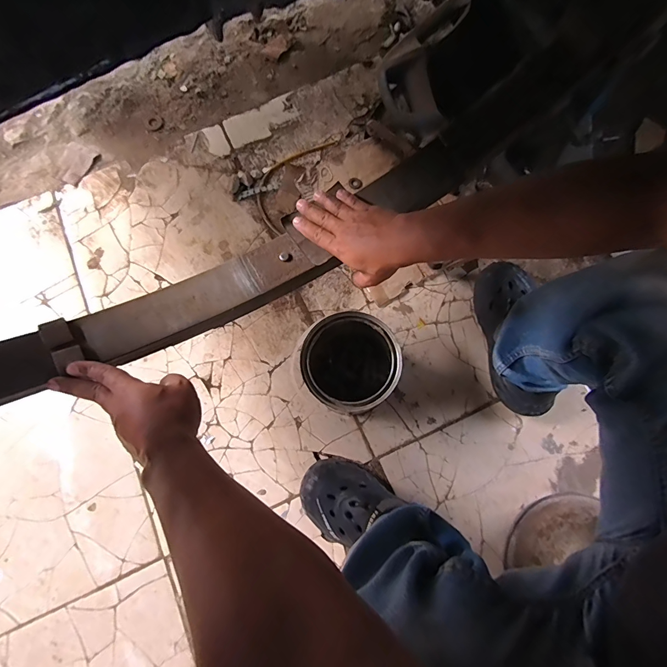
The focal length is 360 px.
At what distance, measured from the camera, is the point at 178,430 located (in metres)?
0.32

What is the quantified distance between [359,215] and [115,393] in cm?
33.5

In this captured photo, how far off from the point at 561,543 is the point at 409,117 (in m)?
0.83

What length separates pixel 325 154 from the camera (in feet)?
2.65

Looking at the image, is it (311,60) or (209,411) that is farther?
(311,60)

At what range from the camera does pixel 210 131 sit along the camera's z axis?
32.70 inches

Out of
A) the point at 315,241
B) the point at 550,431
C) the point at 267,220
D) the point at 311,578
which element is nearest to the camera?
the point at 311,578

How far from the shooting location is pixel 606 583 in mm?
314

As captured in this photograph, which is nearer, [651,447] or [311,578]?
[311,578]

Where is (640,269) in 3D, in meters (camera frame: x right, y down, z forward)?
(0.258, -0.054, 0.303)

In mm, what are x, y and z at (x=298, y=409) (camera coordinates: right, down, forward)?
(-67, 144, 685)

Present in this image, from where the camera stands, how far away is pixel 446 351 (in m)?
0.69

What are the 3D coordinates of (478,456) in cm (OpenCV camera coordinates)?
(25.6, 21.8, 63.7)

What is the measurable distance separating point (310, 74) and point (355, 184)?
0.32 metres

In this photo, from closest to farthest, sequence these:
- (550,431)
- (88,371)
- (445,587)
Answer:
(445,587) → (88,371) → (550,431)

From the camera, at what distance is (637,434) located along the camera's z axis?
1.099ft

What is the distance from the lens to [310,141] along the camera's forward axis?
815 millimetres

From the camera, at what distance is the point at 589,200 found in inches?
10.59

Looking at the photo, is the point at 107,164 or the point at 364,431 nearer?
the point at 364,431

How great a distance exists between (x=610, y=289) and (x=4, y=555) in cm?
99.0

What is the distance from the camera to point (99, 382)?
0.37 metres

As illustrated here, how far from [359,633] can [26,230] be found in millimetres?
993

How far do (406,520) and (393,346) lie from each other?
0.23 meters
